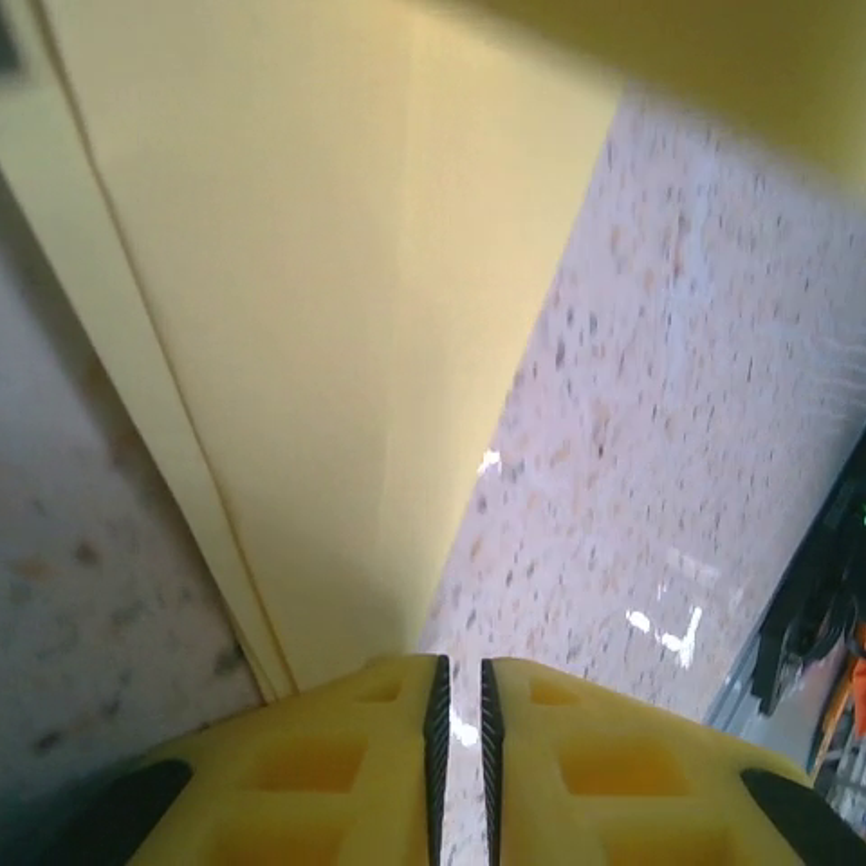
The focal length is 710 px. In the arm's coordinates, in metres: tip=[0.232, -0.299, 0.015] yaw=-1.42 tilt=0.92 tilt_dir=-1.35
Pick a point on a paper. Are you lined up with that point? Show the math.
Paper: pixel (329, 325)
Spot straight below the gripper: (417, 663)
Error right in the picture ≈ -0.011 m
Error up in the picture ≈ 0.051 m
Picture right, in the arm's axes = (cos(yaw), sin(yaw)) = (cos(-1.42), sin(-1.42)) = (0.150, -0.989)
Picture up, in the arm's axes = (-sin(yaw), cos(yaw)) = (0.989, 0.150)
Move = error right * picture right + error up * picture up = -0.011 * (0.150, -0.989) + 0.051 * (0.989, 0.150) = (0.049, 0.019) m
New position = tip + move = (0.232, -0.299) + (0.049, 0.019) = (0.281, -0.280) m
Length of the move = sqrt(0.049^2 + 0.019^2) = 0.053 m
Lined up (within 0.02 m)? 0.053 >= 0.02, so no
